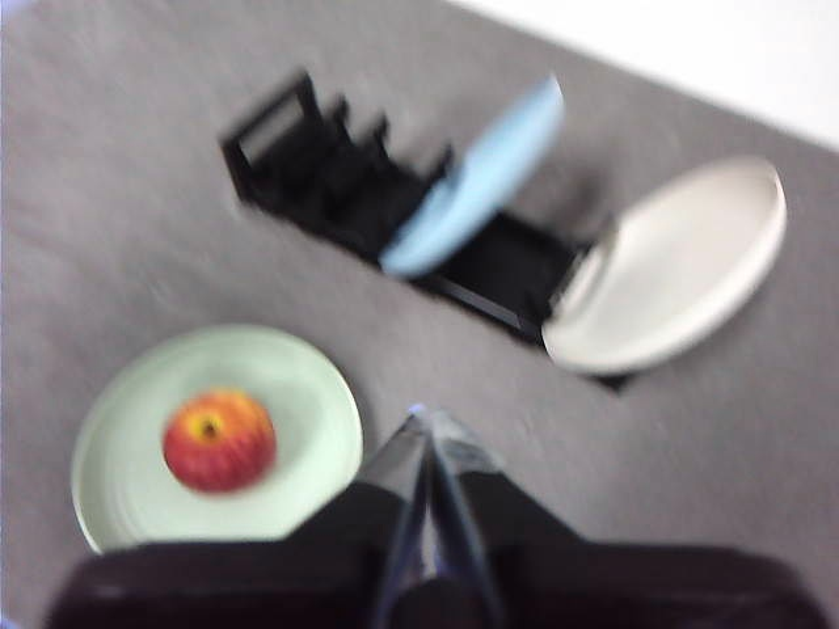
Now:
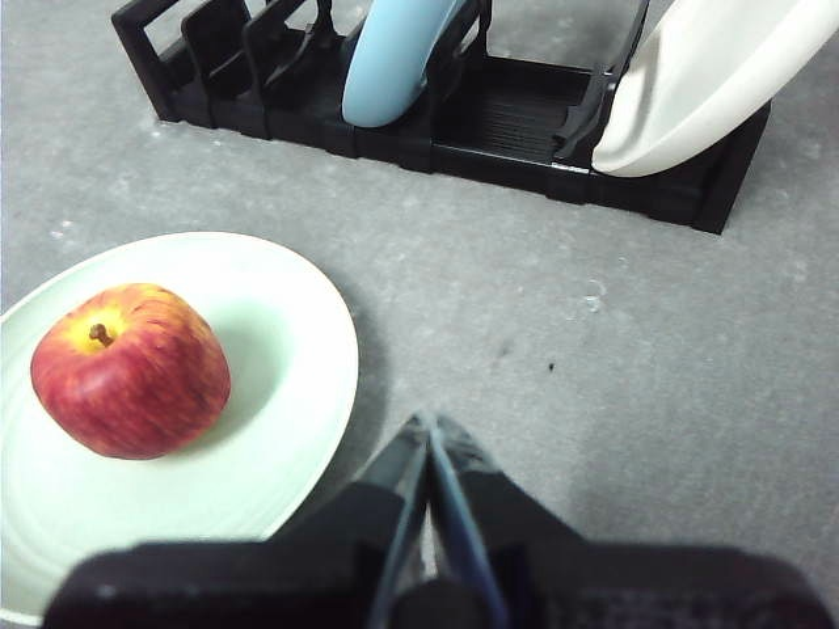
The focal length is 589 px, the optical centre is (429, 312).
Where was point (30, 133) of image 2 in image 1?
[135, 189]
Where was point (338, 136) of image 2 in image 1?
[372, 253]
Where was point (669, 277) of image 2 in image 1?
[575, 423]
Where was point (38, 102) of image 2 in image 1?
[141, 158]
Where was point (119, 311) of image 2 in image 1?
[220, 412]
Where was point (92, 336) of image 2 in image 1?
[203, 426]
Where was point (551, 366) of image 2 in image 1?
hidden
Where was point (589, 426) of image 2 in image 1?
hidden
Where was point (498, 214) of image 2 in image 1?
[474, 345]
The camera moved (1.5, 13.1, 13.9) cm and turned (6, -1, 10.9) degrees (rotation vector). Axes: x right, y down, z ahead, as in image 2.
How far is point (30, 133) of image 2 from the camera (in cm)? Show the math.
Same point in image 1: (135, 189)
Lens distortion: small
Corrected for the turn = (135, 189) rotated by (-6, 1, -10.9) degrees = (139, 308)
Disparity in y = 308 − 133 = 175 px
Pixels from centre = 308 − 312 = -4 px
Depth = (focal length × move down − pixels from centre × move ahead) ÷ disparity = (589 × 13.1 − (-4) × 13.9) ÷ 175 = (7715.9 − (-55.6)) ÷ 175 = 7771.5 ÷ 175 = 44.4 cm
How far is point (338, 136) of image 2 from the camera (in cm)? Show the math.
Same point in image 1: (372, 253)
Lens distortion: small
Corrected for the turn = (372, 253) rotated by (-6, 1, -10.9) degrees = (378, 325)
Disparity in y = 325 − 136 = 189 px
Pixels from centre = 325 − 312 = 13 px
Depth = (focal length × move down − pixels from centre × move ahead) ÷ disparity = (589 × 13.1 − 13 × 13.9) ÷ 189 = (7715.9 − 180.7) ÷ 189 = 7535.2 ÷ 189 = 39.9 cm
